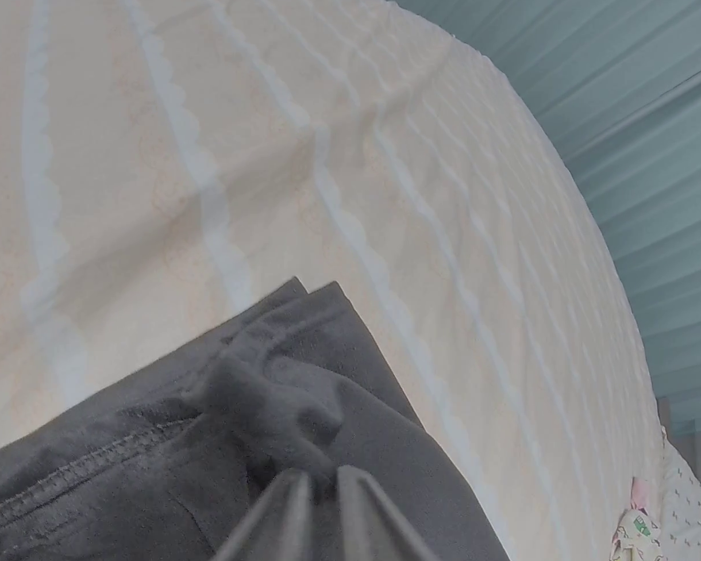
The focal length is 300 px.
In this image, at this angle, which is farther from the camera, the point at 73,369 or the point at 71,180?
the point at 71,180

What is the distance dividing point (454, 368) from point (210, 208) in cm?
16.9

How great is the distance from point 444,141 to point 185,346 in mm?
316

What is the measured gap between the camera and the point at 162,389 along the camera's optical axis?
0.09 meters

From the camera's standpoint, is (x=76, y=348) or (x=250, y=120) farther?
(x=250, y=120)

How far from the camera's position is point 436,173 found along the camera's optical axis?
263mm

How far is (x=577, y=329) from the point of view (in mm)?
360

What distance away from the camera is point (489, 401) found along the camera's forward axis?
0.19 meters

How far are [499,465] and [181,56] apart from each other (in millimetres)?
359

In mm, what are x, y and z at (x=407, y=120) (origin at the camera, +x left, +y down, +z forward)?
(-56, -155, 276)

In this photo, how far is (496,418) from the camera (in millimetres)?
191

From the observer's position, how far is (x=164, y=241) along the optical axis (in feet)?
0.37

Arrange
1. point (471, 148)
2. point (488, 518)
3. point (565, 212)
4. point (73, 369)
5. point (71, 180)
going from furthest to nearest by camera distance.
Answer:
point (565, 212), point (471, 148), point (488, 518), point (71, 180), point (73, 369)

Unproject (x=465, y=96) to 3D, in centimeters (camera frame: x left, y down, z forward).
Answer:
(-20.0, -31.8, 46.4)

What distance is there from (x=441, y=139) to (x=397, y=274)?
0.20m

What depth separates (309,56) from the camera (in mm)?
241

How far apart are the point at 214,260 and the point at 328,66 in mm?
229

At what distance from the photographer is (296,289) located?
0.14m

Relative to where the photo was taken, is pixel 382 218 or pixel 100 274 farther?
pixel 382 218

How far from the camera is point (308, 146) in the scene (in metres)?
0.17

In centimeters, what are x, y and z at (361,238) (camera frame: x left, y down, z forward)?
(-0.7, -2.5, 18.0)

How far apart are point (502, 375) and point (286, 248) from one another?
18.6 centimetres

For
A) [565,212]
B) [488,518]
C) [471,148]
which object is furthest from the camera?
[565,212]
